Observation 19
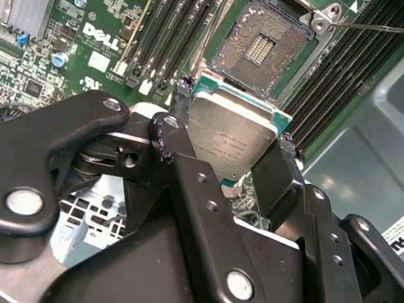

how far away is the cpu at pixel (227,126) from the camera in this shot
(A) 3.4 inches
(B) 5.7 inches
(B)
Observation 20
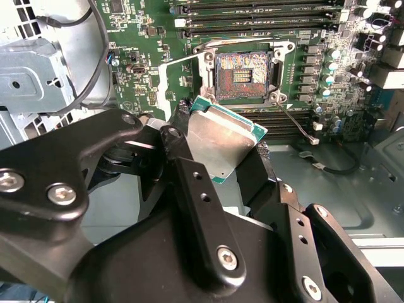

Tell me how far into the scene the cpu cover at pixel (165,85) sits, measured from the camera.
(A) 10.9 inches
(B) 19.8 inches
(A)
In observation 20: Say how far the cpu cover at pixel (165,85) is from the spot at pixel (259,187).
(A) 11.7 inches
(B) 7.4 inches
(B)
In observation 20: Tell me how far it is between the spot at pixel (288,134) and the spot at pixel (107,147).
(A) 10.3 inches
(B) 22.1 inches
(A)
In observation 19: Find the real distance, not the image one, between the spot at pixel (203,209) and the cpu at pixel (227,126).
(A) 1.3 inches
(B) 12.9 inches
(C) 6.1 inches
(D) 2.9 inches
(D)
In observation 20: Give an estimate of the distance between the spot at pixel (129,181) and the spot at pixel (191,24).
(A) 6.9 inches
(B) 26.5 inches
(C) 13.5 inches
(A)
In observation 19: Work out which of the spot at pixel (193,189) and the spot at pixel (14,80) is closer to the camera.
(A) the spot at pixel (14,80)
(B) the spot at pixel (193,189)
(B)
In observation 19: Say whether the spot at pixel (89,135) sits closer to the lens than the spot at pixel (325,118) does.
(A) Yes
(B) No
(A)
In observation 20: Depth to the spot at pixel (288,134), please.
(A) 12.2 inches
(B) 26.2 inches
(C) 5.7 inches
(A)
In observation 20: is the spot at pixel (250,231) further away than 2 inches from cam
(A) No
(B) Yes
(B)
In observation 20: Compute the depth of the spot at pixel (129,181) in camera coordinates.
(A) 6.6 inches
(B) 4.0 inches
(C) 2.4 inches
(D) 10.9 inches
(D)
